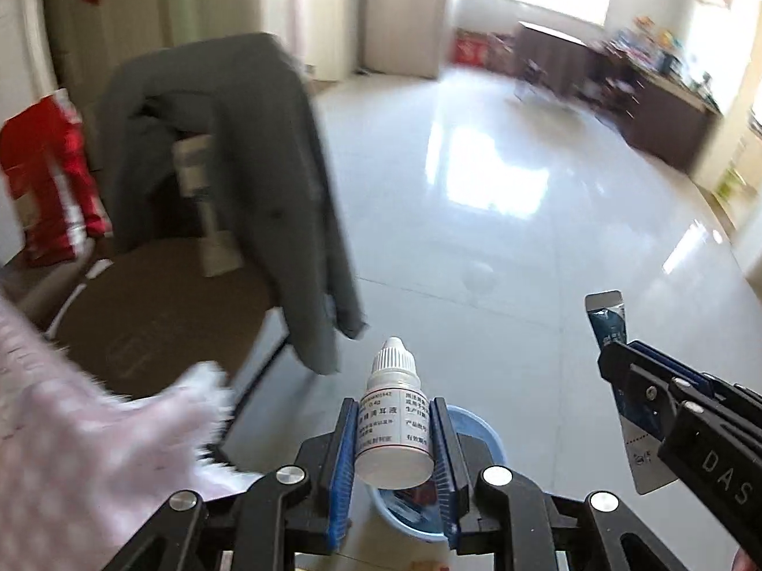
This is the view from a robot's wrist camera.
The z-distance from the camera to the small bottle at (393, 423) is 10.4 cm.
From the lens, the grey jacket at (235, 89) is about 36.9 cm away.
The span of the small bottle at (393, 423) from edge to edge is 2.2 cm.
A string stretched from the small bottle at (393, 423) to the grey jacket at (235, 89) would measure 47.9 cm.
